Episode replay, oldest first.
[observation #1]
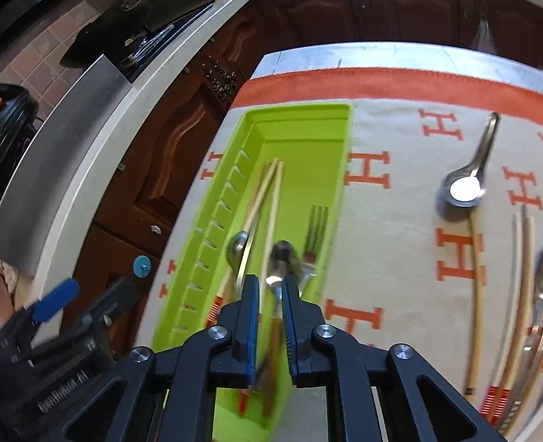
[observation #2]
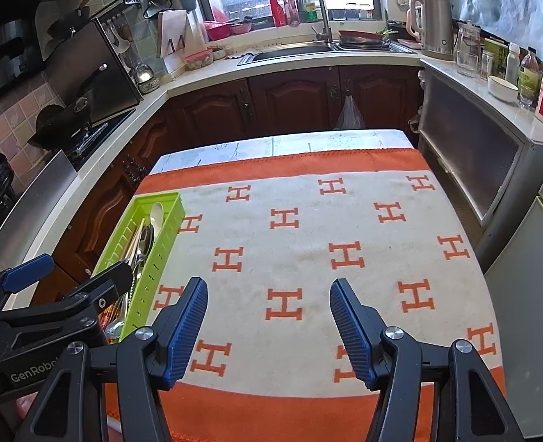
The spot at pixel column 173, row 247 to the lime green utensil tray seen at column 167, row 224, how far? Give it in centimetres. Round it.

4

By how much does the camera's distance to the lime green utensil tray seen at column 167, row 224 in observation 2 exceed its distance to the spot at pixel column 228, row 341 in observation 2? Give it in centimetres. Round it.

11

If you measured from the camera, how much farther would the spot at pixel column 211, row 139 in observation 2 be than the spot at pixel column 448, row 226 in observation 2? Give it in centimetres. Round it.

76

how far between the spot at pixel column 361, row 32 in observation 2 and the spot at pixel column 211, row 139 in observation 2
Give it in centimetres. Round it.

87

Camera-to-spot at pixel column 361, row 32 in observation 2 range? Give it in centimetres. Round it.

85

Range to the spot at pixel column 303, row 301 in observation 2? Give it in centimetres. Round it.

31

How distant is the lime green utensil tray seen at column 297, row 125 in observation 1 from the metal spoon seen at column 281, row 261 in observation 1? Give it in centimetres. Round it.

15

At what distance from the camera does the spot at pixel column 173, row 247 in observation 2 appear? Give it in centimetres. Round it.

42

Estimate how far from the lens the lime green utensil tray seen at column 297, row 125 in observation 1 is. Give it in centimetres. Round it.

25

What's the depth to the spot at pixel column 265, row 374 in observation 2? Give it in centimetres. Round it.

25

